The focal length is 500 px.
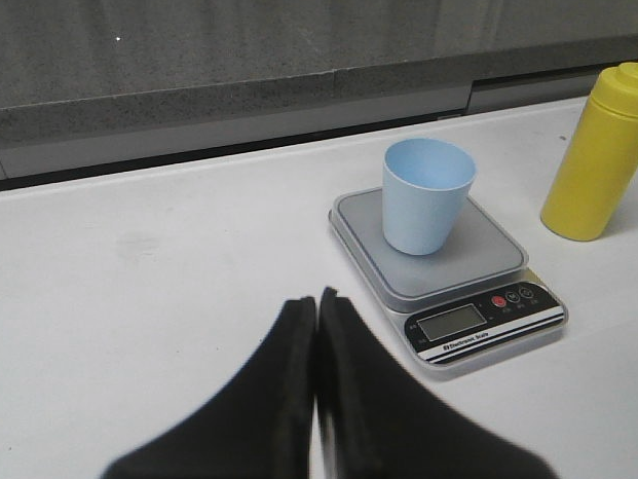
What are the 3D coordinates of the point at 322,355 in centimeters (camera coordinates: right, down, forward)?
(0.1, 2.5, 11.0)

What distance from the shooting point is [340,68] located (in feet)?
1.940

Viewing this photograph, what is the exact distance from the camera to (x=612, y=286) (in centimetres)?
48.1

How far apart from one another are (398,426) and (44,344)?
1.350ft

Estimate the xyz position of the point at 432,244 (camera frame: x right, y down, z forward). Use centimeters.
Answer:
(9.8, 0.4, 43.7)

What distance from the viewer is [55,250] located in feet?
1.584

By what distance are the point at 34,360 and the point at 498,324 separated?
1.202 feet

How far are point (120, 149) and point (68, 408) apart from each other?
0.305 m

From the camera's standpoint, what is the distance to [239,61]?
0.594 metres

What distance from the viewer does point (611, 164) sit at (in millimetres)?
458

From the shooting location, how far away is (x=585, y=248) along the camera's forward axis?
517mm

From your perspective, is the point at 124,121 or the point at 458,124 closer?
the point at 124,121

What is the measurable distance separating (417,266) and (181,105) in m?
0.310

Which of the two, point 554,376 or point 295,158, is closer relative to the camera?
point 554,376

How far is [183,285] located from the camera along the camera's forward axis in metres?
0.458

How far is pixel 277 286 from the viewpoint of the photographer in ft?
1.518

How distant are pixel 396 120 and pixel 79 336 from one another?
47.6 cm

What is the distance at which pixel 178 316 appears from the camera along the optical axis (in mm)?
433

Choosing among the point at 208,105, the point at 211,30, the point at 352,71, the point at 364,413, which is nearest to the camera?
the point at 364,413

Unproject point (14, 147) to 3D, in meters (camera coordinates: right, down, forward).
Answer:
(-0.318, -0.096, 0.526)

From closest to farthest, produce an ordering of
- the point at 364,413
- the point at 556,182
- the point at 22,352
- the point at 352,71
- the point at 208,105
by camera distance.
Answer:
the point at 364,413 < the point at 22,352 < the point at 556,182 < the point at 208,105 < the point at 352,71

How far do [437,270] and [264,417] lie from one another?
381 millimetres

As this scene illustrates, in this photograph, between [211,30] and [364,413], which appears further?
[211,30]
